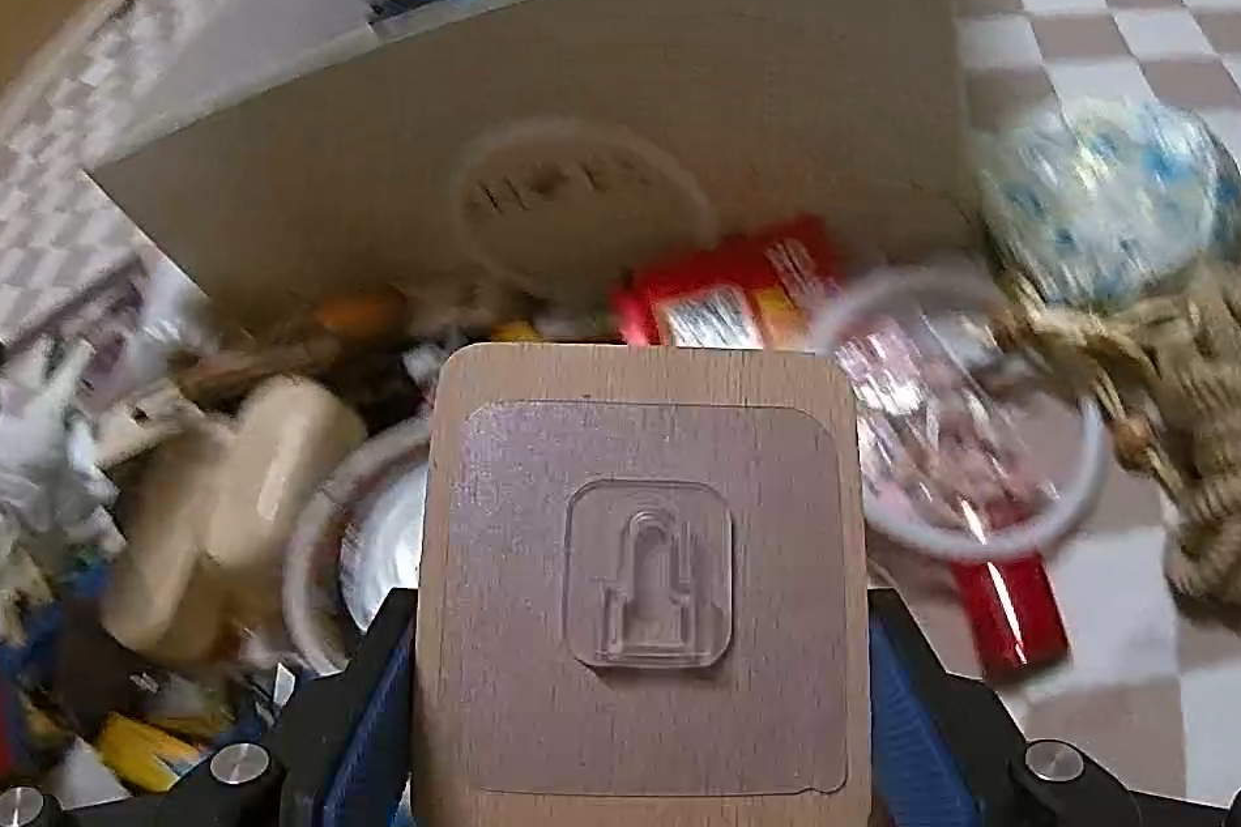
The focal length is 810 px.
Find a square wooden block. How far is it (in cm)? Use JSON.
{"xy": [640, 657], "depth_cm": 9.9}
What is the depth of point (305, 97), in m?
0.212
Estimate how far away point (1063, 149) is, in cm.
21.9
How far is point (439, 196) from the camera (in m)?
0.241
